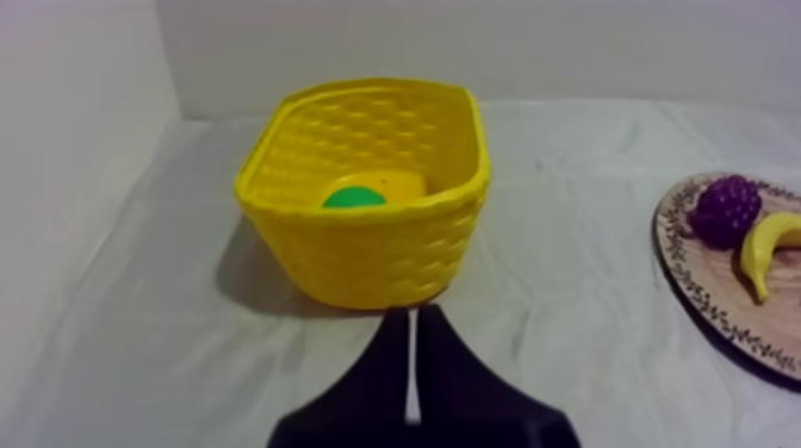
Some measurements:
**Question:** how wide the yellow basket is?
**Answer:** About 176mm.

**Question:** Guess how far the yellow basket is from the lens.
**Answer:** About 321mm.

